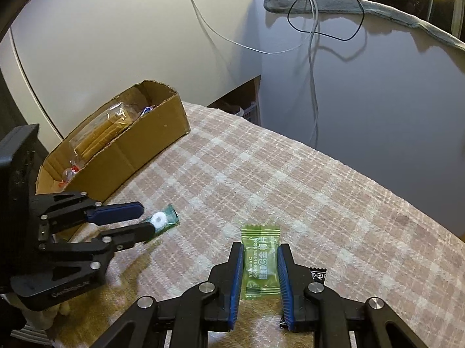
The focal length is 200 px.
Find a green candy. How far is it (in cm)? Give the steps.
Pixel: (261, 265)
Opposite edges: (260, 225), (260, 296)
Size in pixels = 296 - 225 = 71 px
True size ≈ 4.4 cm
Depth = focal length × true size / size in pixels = 200 × 4.4 / 71 = 12.4 cm
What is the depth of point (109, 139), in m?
0.222
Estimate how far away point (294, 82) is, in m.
0.576
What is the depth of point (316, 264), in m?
0.156
